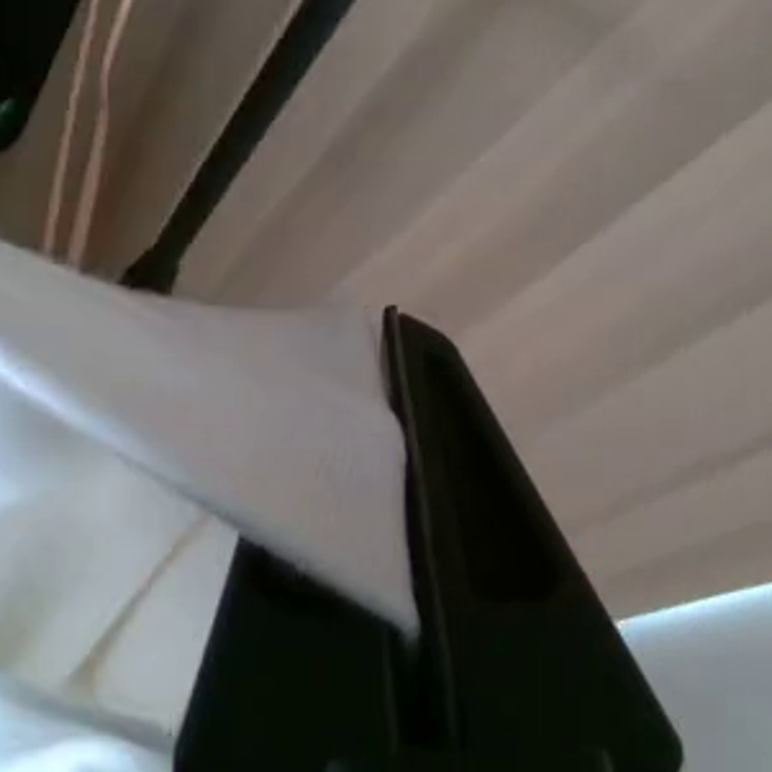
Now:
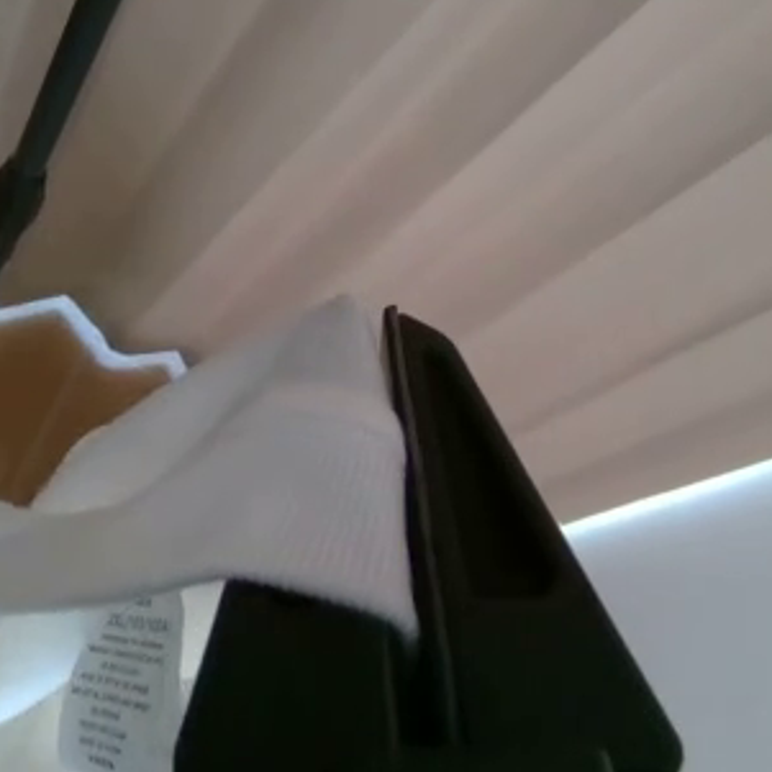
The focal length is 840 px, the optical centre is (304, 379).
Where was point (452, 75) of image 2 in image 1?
[547, 175]
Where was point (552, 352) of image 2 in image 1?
[634, 445]
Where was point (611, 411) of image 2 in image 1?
[693, 507]
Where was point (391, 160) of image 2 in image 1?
[480, 252]
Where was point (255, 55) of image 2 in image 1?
[353, 150]
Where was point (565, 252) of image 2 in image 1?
[652, 347]
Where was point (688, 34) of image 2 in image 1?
out of view
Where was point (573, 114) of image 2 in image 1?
[666, 215]
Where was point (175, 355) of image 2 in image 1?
hidden
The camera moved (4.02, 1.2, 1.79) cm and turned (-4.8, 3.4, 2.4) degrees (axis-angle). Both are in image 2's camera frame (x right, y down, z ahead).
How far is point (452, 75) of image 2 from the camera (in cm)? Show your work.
Match in image 1: (547, 175)
Lens distortion: small
Corrected for the turn = (547, 175) rotated by (4.8, -3.4, -2.4) degrees = (489, 93)
Parallax in x = 489 - 452 = 37 px
Pixels from centre = 489 - 304 = 185 px
Depth = (focal length * move right - pixels from centre * move ahead) / parallax = (840 * 4.02 - 185 * 1.79) / 37 = (3376.8 - 331.15) / 37 = 3045.65 / 37 = 82.3 cm
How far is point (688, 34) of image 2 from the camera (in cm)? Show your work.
Match in image 1: out of view, so can't triangulate
Depth by eye ~ 71.6 cm
